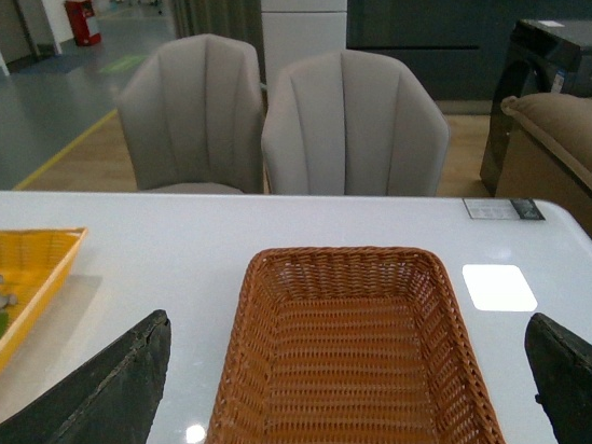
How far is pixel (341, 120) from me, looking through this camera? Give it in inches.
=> 43.0
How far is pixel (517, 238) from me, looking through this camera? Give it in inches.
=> 27.8
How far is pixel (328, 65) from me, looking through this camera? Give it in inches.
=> 42.1
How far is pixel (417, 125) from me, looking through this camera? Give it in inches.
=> 40.2
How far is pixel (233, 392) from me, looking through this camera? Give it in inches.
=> 15.3
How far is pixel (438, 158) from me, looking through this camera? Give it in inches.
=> 39.7
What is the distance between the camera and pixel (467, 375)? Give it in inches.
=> 15.2
